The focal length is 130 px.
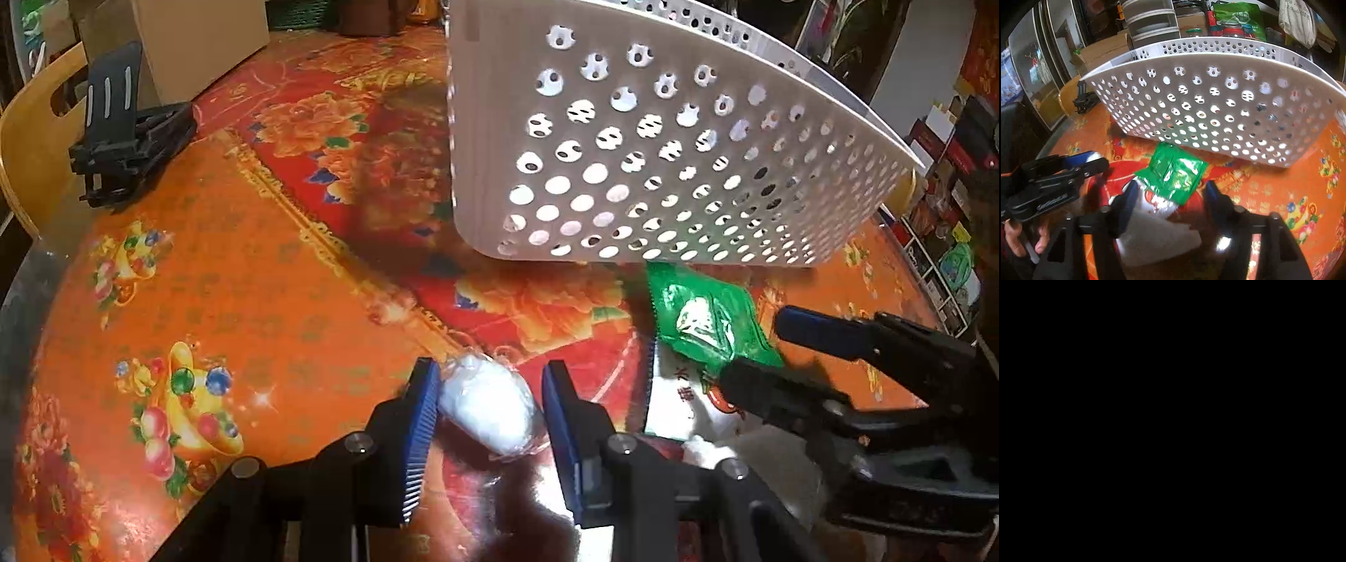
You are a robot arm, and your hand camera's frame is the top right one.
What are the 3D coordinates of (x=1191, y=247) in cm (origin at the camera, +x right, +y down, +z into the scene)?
(2.0, 9.7, 10.1)

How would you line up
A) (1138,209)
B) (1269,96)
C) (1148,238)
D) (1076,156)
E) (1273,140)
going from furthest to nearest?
(1076,156)
(1138,209)
(1148,238)
(1273,140)
(1269,96)

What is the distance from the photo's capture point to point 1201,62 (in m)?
0.067

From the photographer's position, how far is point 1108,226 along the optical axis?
6.4 centimetres

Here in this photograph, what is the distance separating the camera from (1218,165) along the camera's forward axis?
0.154m

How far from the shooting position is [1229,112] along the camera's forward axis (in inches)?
3.60

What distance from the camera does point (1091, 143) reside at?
0.779ft

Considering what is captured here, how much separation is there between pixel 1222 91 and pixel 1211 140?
0.205 feet

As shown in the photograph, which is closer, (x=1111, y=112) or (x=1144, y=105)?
(x=1144, y=105)

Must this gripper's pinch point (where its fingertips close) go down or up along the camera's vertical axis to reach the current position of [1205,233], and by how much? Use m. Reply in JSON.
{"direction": "down", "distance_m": 0.048}

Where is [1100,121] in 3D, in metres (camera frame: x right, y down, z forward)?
(-0.176, -0.066, 0.288)

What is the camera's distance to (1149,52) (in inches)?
9.05

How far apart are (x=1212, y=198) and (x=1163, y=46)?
306mm

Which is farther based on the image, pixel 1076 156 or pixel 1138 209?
pixel 1076 156

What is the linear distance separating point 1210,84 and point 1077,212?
0.741 feet

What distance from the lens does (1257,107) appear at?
76 millimetres

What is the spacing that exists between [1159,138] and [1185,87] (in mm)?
92

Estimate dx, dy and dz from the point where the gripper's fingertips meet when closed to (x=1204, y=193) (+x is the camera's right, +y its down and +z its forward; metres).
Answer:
(0.035, 0.013, 0.006)

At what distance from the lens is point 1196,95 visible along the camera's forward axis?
9.1cm

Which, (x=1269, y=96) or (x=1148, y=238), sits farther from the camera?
(x=1148, y=238)

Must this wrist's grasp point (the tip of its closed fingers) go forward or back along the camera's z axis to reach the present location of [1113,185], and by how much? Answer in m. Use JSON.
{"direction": "forward", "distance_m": 0.037}

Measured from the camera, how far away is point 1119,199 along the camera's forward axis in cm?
9.2

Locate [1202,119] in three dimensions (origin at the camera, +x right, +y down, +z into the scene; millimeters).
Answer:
(26, -25, 109)

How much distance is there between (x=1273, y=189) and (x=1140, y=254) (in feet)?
0.533

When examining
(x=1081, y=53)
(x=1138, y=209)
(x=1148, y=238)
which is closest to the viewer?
(x=1148, y=238)

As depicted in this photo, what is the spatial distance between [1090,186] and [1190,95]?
0.615 ft

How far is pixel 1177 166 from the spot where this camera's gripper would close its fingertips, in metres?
0.023
